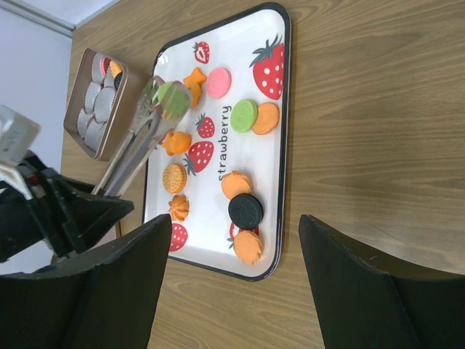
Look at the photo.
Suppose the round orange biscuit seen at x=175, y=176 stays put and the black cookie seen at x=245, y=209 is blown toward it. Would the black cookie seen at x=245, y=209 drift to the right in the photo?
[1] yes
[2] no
[2] no

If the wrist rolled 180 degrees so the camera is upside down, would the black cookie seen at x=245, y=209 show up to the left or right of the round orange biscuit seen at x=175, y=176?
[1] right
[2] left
[2] left

